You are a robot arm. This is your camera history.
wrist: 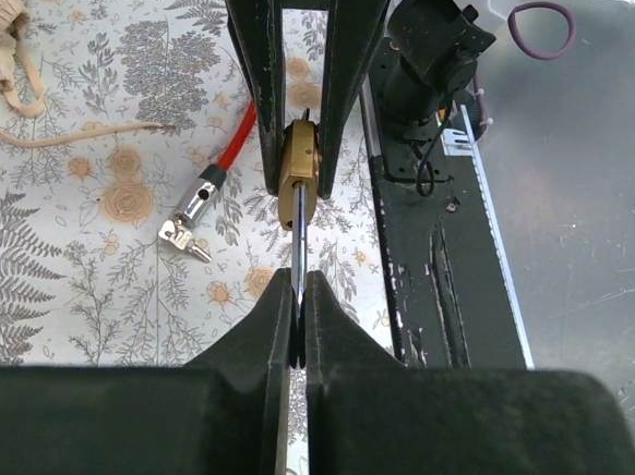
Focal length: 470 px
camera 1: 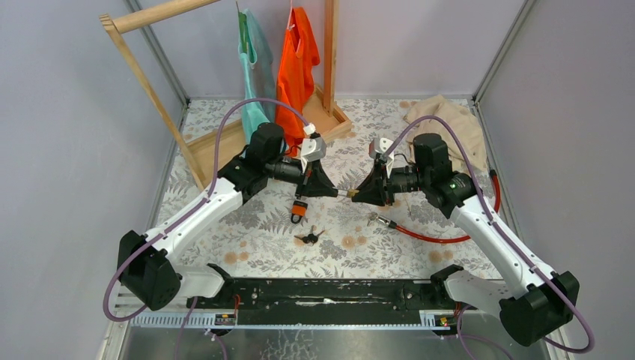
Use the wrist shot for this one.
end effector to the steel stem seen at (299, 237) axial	0.5cm
